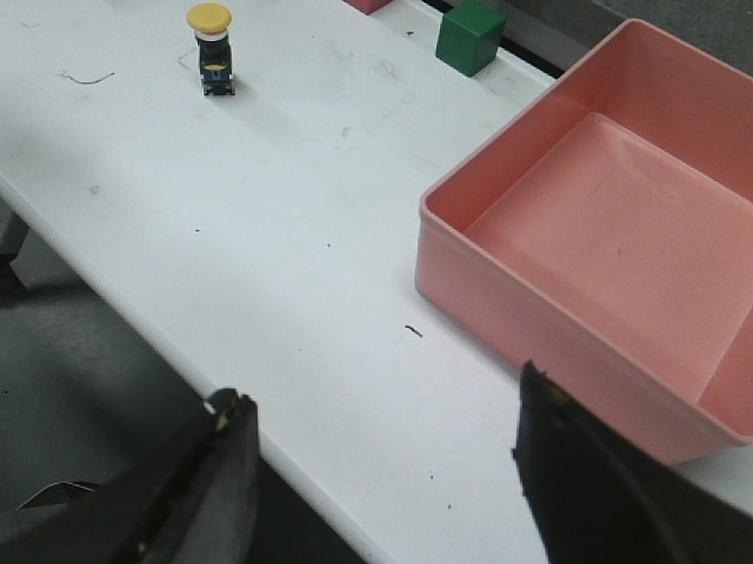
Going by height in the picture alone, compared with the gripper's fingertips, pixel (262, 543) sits lower.
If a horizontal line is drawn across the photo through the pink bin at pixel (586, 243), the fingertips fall below it.
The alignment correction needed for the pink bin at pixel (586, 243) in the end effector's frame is 18 cm right and 8 cm down.
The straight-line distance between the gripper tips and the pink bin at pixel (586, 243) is 43 cm.
